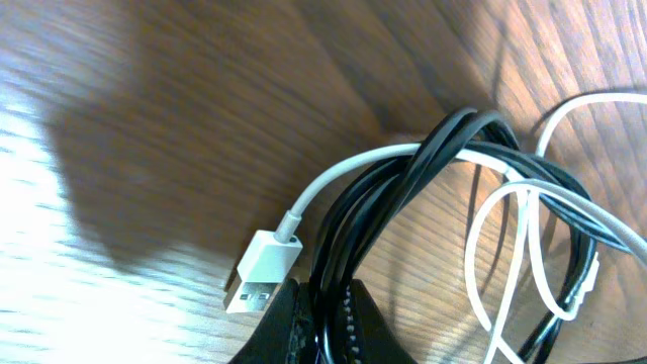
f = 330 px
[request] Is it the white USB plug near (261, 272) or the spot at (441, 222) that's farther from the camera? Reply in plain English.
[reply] Of the pair the white USB plug near (261, 272) and the spot at (441, 222), the one farther out is the spot at (441, 222).
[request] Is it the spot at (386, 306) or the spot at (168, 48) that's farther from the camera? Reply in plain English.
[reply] Of the pair the spot at (386, 306) and the spot at (168, 48), the one farther out is the spot at (386, 306).
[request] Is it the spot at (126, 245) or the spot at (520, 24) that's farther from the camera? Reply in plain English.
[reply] Of the pair the spot at (126, 245) and the spot at (520, 24), the one farther out is the spot at (520, 24).
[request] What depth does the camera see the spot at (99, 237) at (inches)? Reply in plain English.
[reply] Along the camera's viewing axis, the spot at (99, 237) is 3.0 inches out.
